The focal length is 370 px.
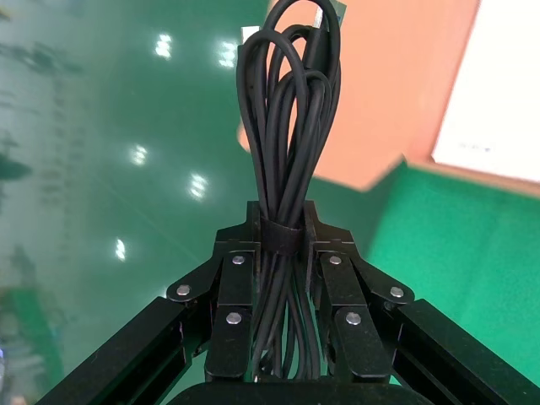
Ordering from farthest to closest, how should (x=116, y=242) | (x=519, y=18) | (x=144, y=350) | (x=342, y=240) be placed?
(x=116, y=242)
(x=519, y=18)
(x=342, y=240)
(x=144, y=350)

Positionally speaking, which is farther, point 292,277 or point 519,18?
point 519,18

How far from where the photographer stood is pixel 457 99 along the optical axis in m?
0.361

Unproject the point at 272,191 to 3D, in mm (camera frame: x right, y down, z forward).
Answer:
(1, -4, 148)

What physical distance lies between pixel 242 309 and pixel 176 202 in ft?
2.042

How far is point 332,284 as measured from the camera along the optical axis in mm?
108

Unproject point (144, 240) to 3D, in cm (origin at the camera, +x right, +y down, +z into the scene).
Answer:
(-27.1, 8.3, 78.5)

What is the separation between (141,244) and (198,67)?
0.395 meters

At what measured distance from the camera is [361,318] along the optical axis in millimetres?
94

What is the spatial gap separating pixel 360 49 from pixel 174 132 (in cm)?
40.2

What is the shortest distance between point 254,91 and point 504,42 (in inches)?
12.09

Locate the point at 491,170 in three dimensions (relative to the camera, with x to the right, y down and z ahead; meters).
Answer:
(0.206, -0.029, 0.345)

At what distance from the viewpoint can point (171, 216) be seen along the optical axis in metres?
0.709

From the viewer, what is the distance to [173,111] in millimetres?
691

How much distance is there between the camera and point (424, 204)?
38.8 cm

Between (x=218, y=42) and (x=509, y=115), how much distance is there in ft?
1.433

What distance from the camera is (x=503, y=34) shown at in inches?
13.21

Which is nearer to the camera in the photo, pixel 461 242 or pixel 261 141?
pixel 261 141

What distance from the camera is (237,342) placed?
0.085 metres

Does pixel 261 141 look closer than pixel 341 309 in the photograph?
No

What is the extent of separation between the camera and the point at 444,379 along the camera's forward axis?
0.089m

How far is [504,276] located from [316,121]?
1.004 feet

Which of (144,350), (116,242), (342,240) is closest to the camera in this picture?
(144,350)
